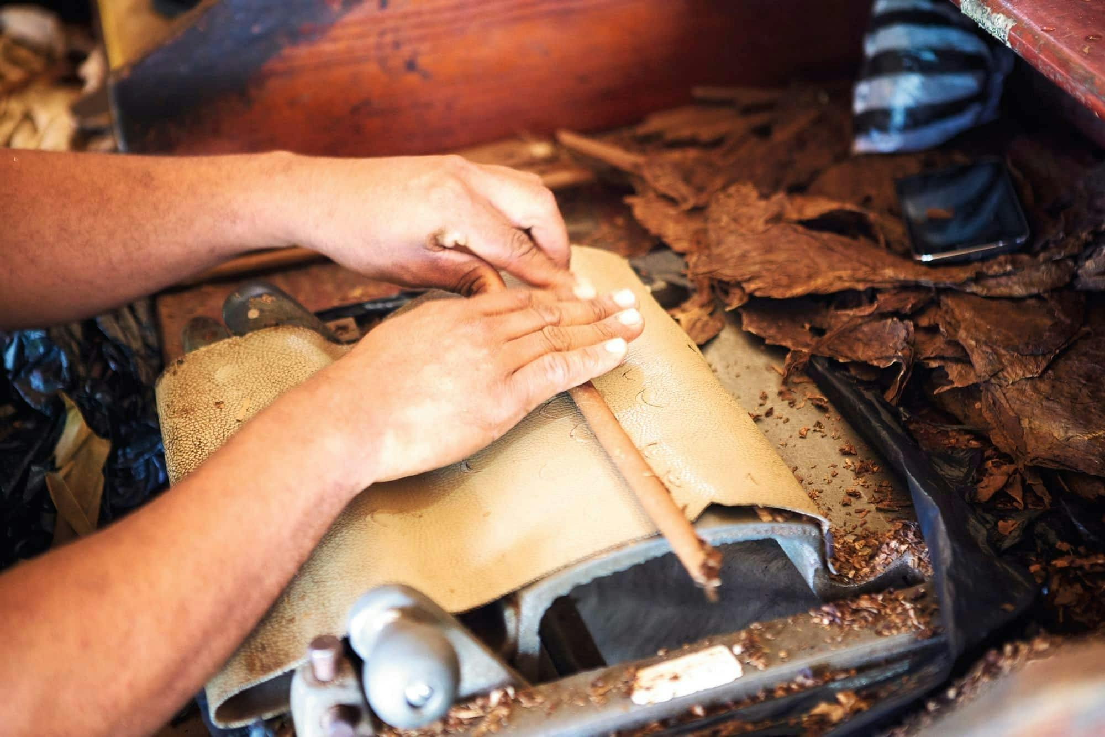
What would you say the width of the rolled cigar is?
Answer:
1.5 cm
What would you say the width of the smartphone is?
[A] 1.8 cm
[B] 3.5 cm
[C] 6.8 cm
Answer:
C
At what distance from the camera does the smartphone appear?
[A] 92.7 cm
[B] 54.4 cm
[C] 32.0 cm
[D] 157.8 cm
Answer:
A
